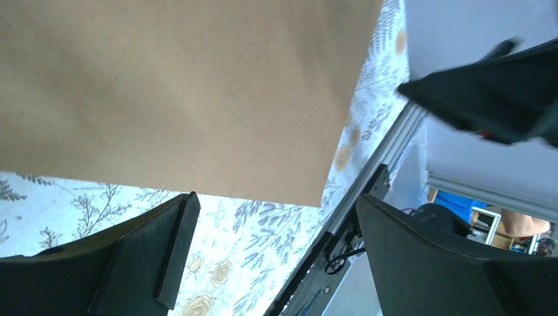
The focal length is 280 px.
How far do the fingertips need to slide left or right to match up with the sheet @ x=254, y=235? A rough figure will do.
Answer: 1 inch to the left
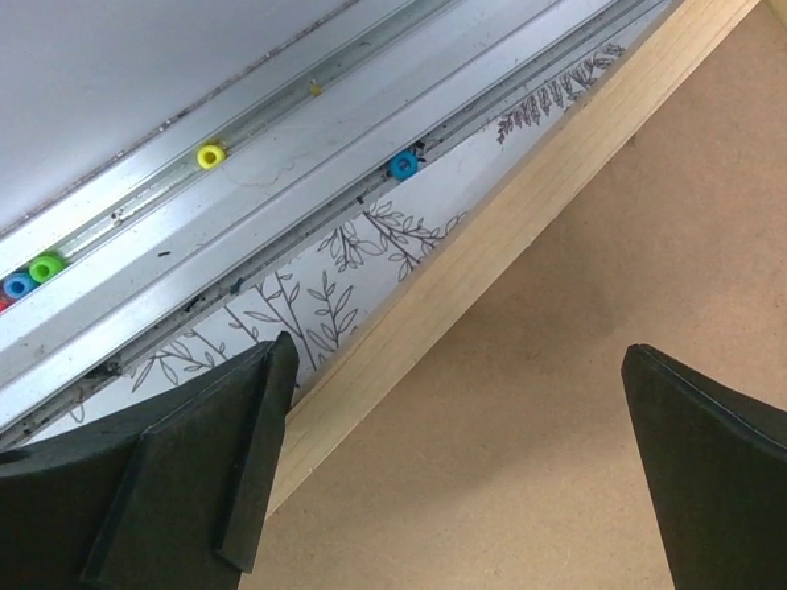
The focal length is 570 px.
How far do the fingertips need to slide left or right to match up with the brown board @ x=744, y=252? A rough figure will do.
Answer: 3 inches to the right
